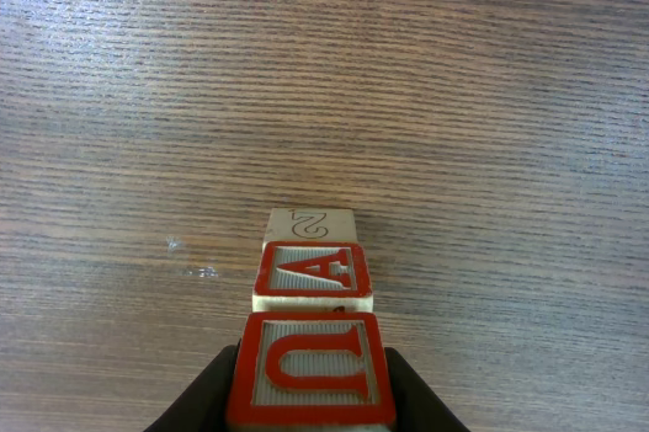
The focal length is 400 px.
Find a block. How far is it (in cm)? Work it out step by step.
Position in the image: (312, 277)
Endpoints: (258, 276), (369, 277)
Size in the image = √((369 - 258)² + (277 - 276)²) = 111 px
Physical size ≈ 2.9 cm
Distance = focal length · physical size / size in the image = 400 · 2.9 / 111 = 10.5 cm
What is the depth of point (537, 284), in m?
0.164
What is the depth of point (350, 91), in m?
0.134
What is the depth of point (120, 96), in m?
0.136
